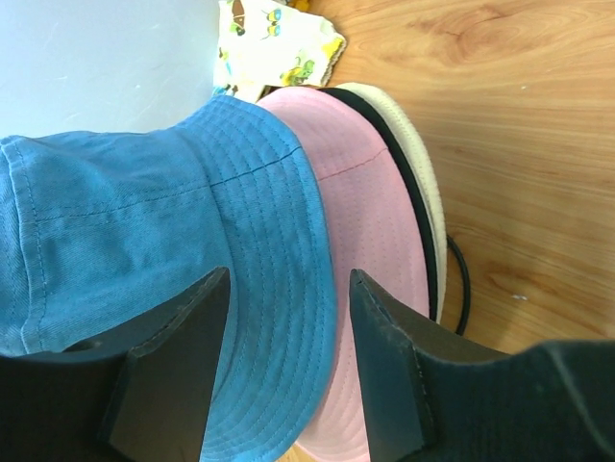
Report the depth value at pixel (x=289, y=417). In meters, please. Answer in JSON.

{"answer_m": 0.195}

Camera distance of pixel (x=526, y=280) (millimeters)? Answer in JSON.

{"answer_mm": 254}

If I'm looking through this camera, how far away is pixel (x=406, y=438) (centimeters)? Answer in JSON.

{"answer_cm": 7.0}

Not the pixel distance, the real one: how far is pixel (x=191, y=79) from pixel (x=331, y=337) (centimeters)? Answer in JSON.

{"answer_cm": 65.5}

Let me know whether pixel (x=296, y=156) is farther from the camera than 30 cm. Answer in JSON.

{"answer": false}

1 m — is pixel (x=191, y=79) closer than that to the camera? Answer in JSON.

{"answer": true}

